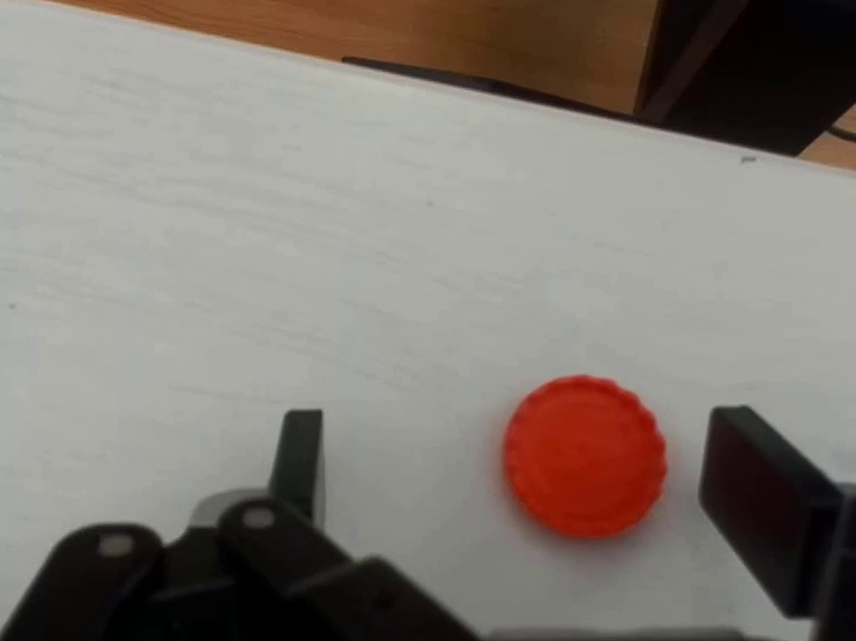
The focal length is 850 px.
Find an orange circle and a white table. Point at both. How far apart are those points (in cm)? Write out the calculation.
Orange circle: pixel (585, 456), depth: about 16.8 cm
White table: pixel (173, 231), depth: about 18.2 cm
Gap in the image plane: about 9.7 cm
Depth gap = 18.2 - 16.8 = 1.4 cm
Distance = sqrt(gap in the image plane^2 + depth gap^2) = sqrt(9.7^2 + 1.4^2) = 9.8 cm
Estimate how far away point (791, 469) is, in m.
0.133
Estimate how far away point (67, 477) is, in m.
0.168
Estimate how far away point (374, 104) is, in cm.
19.1
